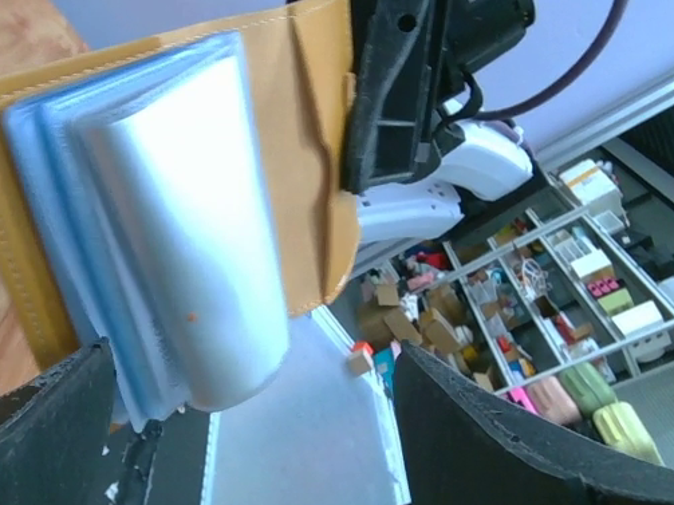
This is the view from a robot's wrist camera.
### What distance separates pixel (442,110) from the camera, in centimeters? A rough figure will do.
Approx. 41 cm.

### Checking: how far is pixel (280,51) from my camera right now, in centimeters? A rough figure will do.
Approx. 17 cm.

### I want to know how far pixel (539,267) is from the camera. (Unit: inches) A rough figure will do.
Approx. 197 in.

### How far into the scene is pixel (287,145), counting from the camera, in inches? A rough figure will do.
Approx. 7 in.

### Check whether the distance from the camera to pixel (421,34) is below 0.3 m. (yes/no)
Yes.

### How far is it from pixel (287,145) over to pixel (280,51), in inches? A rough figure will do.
Approx. 1 in.

